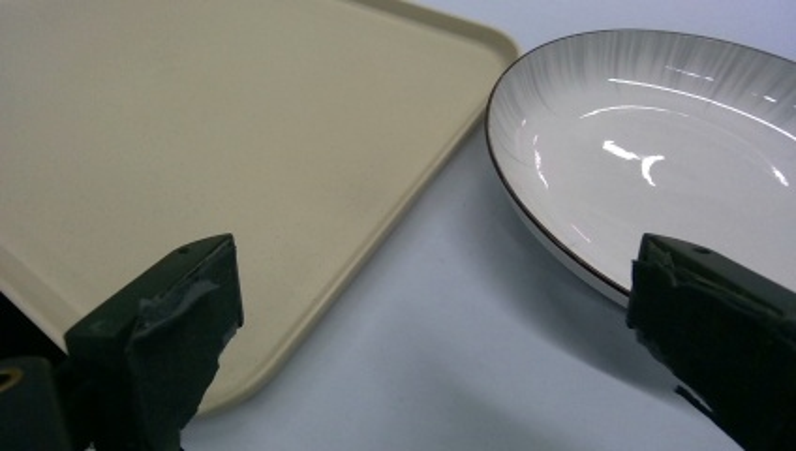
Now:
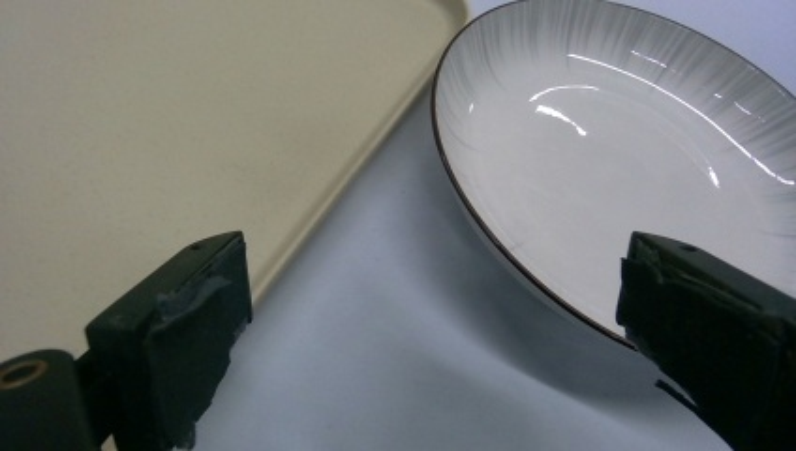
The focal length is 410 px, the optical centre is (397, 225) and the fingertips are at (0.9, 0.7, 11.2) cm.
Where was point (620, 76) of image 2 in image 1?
[672, 95]
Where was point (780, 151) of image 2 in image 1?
out of view
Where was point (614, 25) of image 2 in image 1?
[661, 50]
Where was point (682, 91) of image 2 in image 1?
[742, 103]
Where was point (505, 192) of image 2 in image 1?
[560, 201]
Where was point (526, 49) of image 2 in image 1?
[574, 78]
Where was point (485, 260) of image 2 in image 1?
[542, 260]
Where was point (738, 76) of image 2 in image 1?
out of view
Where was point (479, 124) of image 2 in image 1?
[531, 143]
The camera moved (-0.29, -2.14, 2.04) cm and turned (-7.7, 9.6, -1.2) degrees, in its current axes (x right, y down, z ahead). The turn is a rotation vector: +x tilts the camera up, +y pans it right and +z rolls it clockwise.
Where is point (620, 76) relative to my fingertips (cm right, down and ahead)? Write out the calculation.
Match in image 1: (672, 95)
Lens distortion: small
Corrected for the turn = (672, 95) rotated by (7.7, -9.6, 1.2) degrees = (595, 52)
Disparity in x = 595 - 620 = -25 px
Pixels from centre = 595 - 397 = 198 px
Depth = (focal length * move right - pixels from centre * move ahead) / disparity = (410 * (-0.29) - 198 * 2.04) / (-25) = (-118.9 - 403.92) / (-25) = -522.82 / (-25) = 20.9 cm
Right of the camera: about 11.5 cm
Down from the camera: about -7.7 cm
Offset = (right, down, depth) - fingertips = (11.5, -7.7, 20.9) - (0.9, 0.7, 11.2) = (10.6, -8.4, 9.7) cm
Between the fingers? no
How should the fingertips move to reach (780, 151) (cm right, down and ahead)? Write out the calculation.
Match in image 1: out of view, so can't triangulate
Estimated depth: about 19.5 cm
Right of the camera: about 18.4 cm
Down from the camera: about -3.5 cm
Offset = (right, down, depth) - fingertips = (18.4, -3.5, 19.5) - (0.9, 0.7, 11.2) = (17.5, -4.2, 8.3) cm
Between the fingers? no
